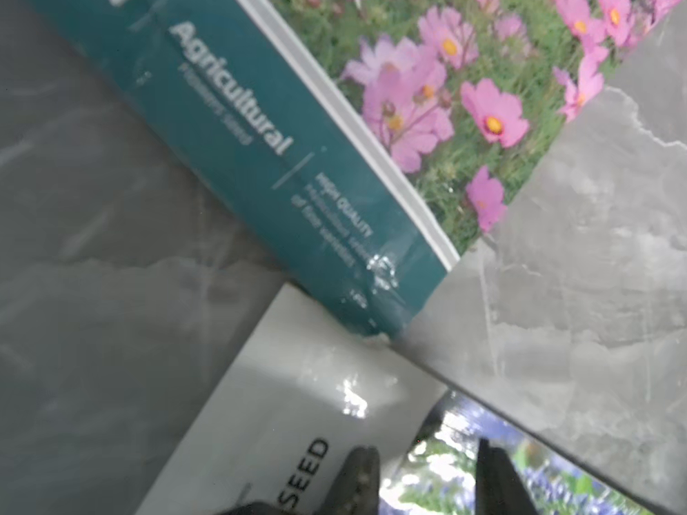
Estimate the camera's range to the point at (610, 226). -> 4.5 in
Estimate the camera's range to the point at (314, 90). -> 3.1 in
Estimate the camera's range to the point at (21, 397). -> 3.4 in
